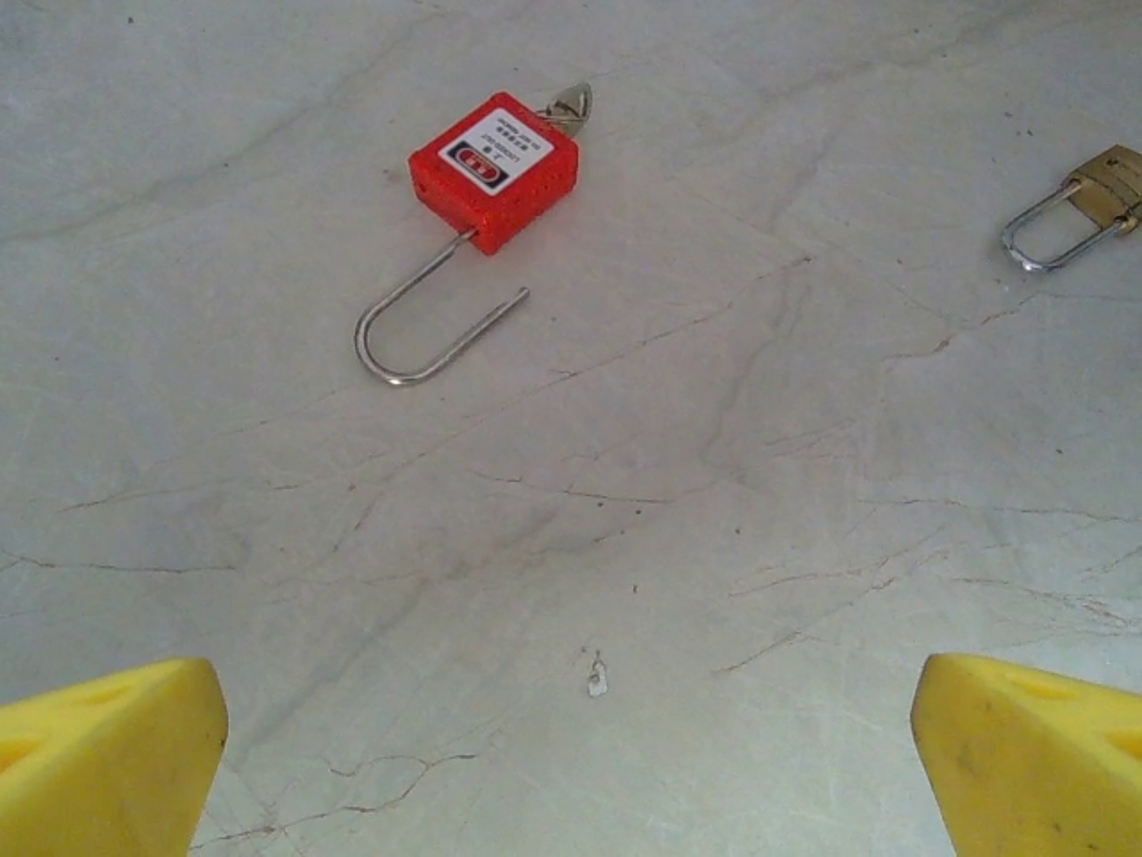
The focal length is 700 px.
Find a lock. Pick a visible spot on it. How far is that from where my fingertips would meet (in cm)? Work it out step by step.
Where the fingertips would meet: pixel (566, 696), depth ~ 9.3 cm
Lock: pixel (1103, 188), depth ~ 25.3 cm
Ahead = object depth - fingertip depth = 25.3 - 9.3 = 16.0 cm
Right of the fingertips ~ 19.7 cm
Down from the fingertips ~ -12.4 cm
Distance = sqrt(ahead**2 + right**2 + down**2) = sqrt(16.0**2 + 19.7**2 + (-12.4)**2) = 28.2 cm
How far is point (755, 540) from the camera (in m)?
0.204
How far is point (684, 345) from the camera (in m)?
0.231
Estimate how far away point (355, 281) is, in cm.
23.7
